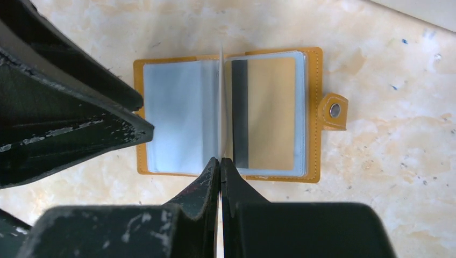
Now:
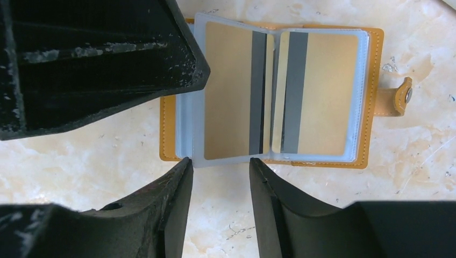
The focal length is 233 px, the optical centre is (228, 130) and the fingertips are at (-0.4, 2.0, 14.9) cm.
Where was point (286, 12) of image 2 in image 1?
[215, 34]
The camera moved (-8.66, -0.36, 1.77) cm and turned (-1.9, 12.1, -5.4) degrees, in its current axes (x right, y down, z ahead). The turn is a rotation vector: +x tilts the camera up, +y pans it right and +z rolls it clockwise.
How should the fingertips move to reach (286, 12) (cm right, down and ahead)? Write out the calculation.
Same point in image 1: (215, 34)
Lens distortion: small
With the camera's turn undone = (215, 34) rotated by (1.9, -12.1, 5.4) degrees = (174, 18)
Parallax in x = 174 - 286 = -112 px
Pixels from centre = 174 - 228 = -54 px
Depth = (focal length * move right - pixels from centre * move ahead) / parallax = (233 * (-8.66) - (-54) * 1.77) / (-112) = (-2017.78 - (-95.58)) / (-112) = -1922.2 / (-112) = 17.2 cm
Right of the camera = (x - centre x) * depth / focal length = (286 - 228) * 17.2 / 233 = 4.3 cm
Down from the camera = (y - centre y) * depth / focal length = (12 - 130) * 17.2 / 233 = -8.7 cm
Offset = (right, down, depth) - fingertips = (4.3, -8.7, 17.2) - (-0.4, 2.0, 14.9) = (4.7, -10.7, 2.3) cm
Would the fingertips close on that exact spot? no
